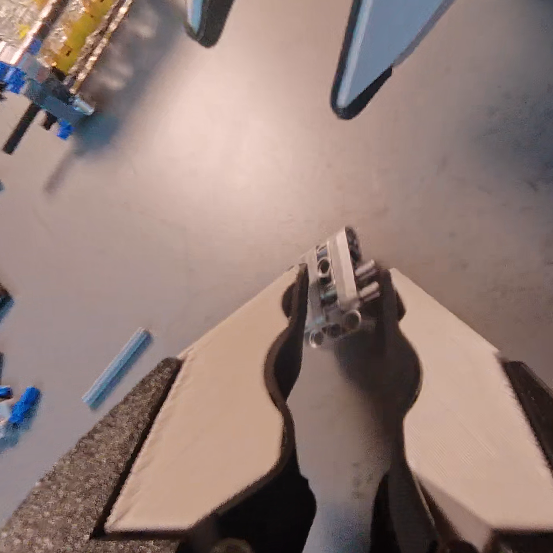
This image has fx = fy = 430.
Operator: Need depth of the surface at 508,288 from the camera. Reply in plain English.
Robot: Close to 5.3 in.
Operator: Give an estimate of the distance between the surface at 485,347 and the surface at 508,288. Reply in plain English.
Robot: About 2.1 in, straight-line.
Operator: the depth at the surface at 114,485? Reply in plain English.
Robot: It's roughly 2.8 in from the lens.
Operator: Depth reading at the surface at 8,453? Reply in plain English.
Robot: It's 8.2 in away.
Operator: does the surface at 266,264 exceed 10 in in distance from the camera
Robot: no
